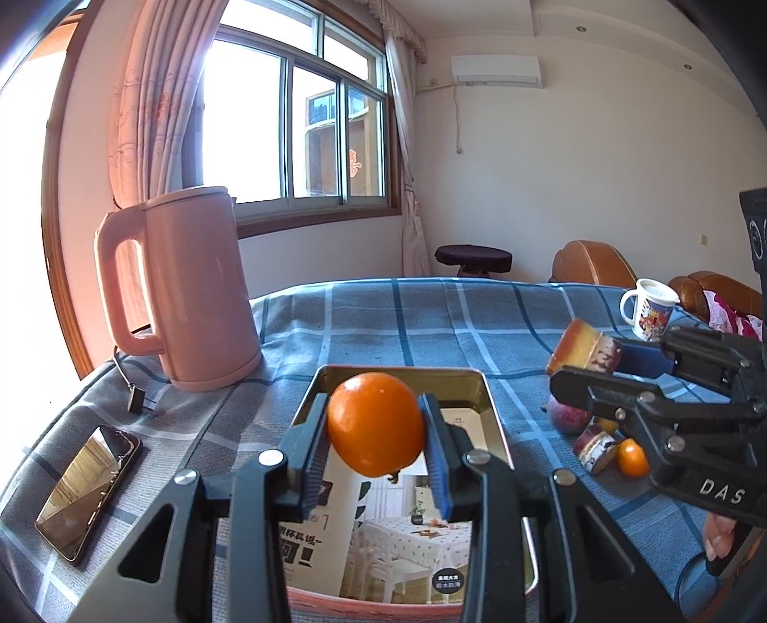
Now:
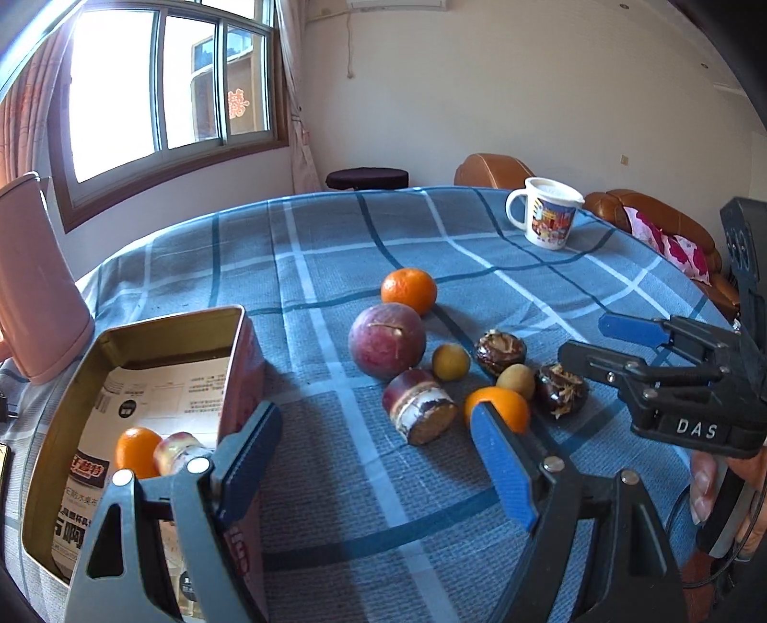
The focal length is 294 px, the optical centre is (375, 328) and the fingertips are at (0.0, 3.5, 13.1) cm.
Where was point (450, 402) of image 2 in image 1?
[617, 444]
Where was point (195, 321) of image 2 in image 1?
[429, 376]
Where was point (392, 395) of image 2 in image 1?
[584, 440]
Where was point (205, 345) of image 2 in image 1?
[435, 396]
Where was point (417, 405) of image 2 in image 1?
[602, 444]
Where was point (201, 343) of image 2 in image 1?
[430, 394]
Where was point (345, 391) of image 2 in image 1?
[543, 439]
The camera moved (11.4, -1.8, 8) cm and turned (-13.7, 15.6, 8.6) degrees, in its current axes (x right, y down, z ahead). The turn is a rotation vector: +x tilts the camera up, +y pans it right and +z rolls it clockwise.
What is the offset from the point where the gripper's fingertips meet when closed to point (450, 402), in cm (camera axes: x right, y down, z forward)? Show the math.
Match in image 1: (617, 444)
Lens distortion: too large to triangulate
Estimated depth ~ 14.4 cm
Right of the camera ~ 3.9 cm
Down from the camera ~ 3.8 cm
Offset = (right, down, depth) - fingertips = (3.9, 3.8, 14.4) - (0.0, 3.5, 13.1) = (3.9, 0.3, 1.3) cm
Would closing now pinch that exact spot? maybe
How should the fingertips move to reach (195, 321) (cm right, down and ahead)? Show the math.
Match in image 1: (429, 376)
Lens distortion: too large to triangulate
Estimated depth ~ 18.7 cm
Right of the camera ~ -13.2 cm
Down from the camera ~ -0.5 cm
Offset = (right, down, depth) - fingertips = (-13.2, -0.5, 18.7) - (0.0, 3.5, 13.1) = (-13.2, -4.0, 5.6) cm
Would closing now pinch that exact spot? no
